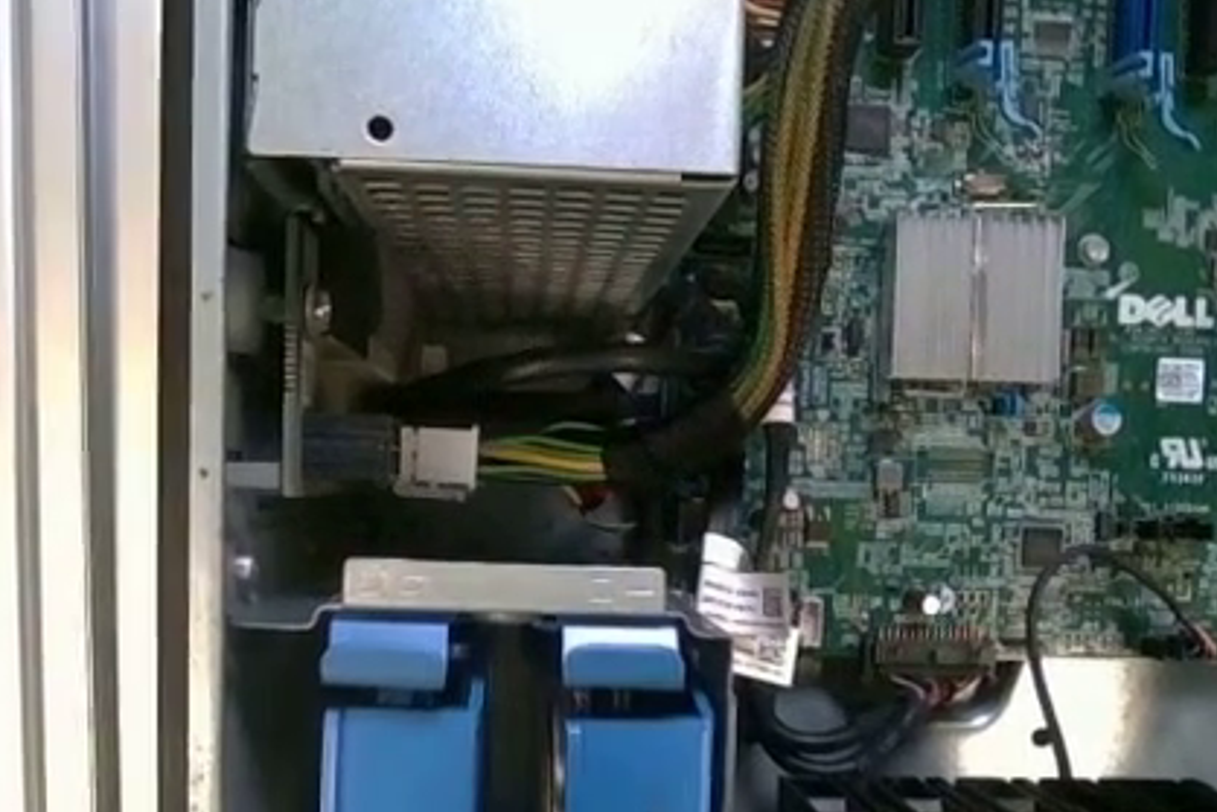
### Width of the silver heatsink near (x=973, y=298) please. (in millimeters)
43 mm

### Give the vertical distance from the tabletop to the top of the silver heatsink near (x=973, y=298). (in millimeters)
29 mm

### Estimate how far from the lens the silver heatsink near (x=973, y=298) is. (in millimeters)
285 mm

